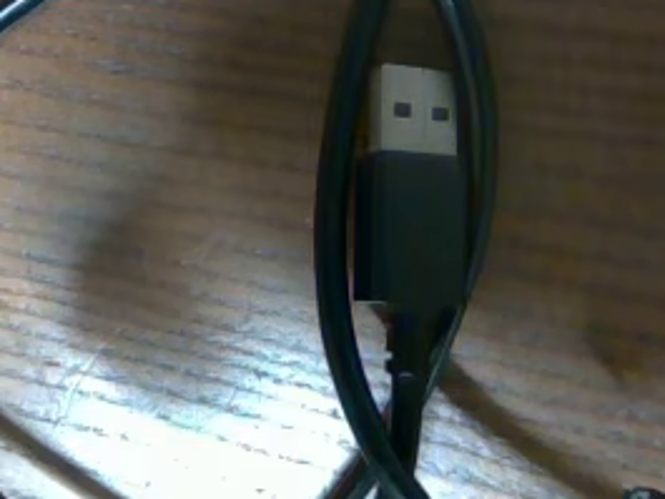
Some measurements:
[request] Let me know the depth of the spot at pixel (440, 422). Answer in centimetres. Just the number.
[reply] 13.1
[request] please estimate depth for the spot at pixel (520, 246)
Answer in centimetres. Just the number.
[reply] 12.7
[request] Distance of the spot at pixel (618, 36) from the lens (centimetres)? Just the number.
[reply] 12.3
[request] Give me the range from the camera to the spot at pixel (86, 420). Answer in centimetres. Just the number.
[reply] 13.7
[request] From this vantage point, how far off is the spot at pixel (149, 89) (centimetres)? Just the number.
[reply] 13.0
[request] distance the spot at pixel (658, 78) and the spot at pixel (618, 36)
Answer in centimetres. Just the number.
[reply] 0.8
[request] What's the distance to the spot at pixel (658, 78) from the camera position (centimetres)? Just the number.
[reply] 12.3
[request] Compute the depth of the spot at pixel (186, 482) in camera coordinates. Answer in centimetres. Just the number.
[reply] 13.7
